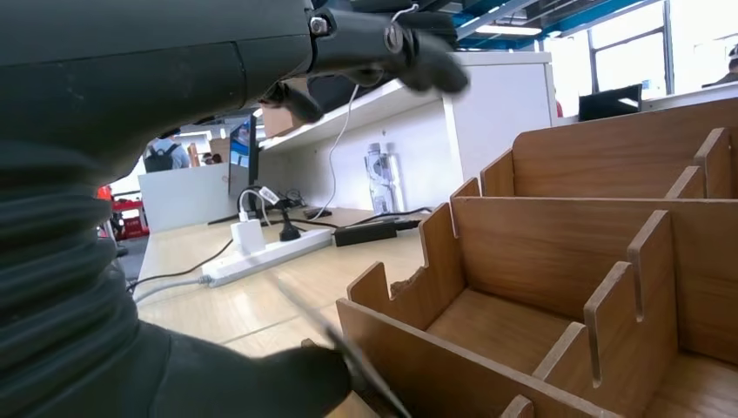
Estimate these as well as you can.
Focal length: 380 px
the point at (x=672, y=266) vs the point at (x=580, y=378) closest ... the point at (x=580, y=378)
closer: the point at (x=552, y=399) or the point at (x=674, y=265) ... the point at (x=552, y=399)
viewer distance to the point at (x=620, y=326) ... 10.2 centimeters
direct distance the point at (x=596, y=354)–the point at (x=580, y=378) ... 0.8 centimeters
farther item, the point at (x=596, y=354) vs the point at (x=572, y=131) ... the point at (x=572, y=131)
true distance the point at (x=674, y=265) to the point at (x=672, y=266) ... 0.2 centimeters
